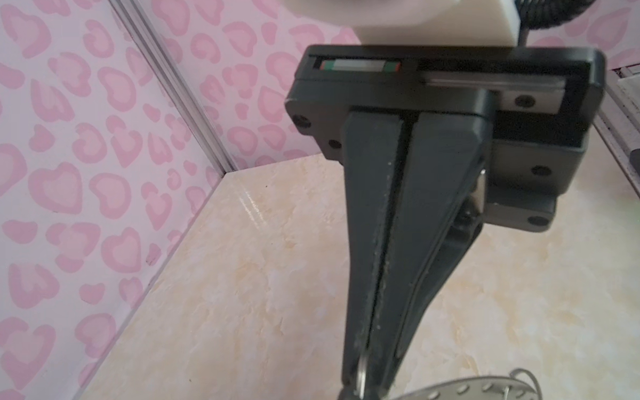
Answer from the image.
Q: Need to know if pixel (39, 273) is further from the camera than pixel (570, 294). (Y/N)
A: Y.
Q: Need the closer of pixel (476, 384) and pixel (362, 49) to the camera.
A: Pixel (476, 384).
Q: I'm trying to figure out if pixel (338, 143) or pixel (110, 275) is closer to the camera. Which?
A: Pixel (338, 143).
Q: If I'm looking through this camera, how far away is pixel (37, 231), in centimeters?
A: ~53.2 centimeters.
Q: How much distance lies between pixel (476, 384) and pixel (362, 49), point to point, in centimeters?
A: ~11.0 centimeters.
